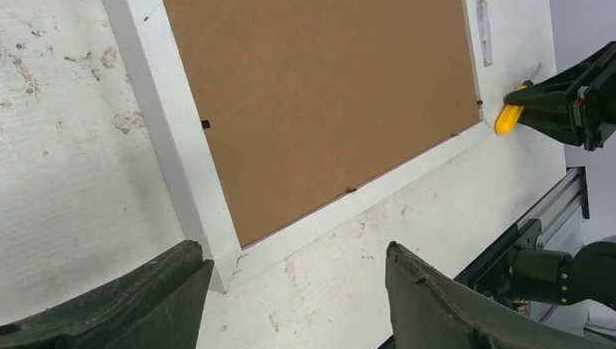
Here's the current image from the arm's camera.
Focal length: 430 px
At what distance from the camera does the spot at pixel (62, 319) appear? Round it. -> about 8 centimetres
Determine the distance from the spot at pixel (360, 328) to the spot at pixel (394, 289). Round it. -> about 23 centimetres
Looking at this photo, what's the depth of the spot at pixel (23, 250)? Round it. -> about 19 centimetres
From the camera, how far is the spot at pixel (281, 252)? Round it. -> about 26 centimetres
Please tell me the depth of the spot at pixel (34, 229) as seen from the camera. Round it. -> about 19 centimetres
